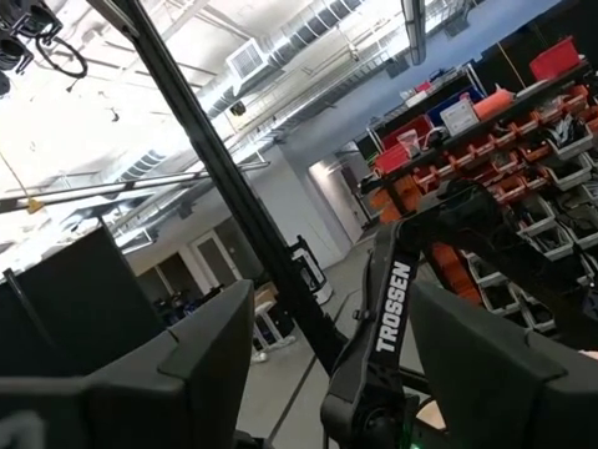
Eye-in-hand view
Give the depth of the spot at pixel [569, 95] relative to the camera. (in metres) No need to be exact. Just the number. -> 1.8
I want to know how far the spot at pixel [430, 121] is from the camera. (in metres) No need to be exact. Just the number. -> 4.0
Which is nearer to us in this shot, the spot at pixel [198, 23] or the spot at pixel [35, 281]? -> spot at pixel [35, 281]
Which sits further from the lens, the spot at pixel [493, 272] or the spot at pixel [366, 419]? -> spot at pixel [493, 272]
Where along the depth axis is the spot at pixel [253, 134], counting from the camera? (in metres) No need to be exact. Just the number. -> 5.3
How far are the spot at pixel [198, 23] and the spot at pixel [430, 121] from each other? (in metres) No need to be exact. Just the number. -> 2.3
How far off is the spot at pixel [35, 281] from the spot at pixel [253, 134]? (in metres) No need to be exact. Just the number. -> 3.8
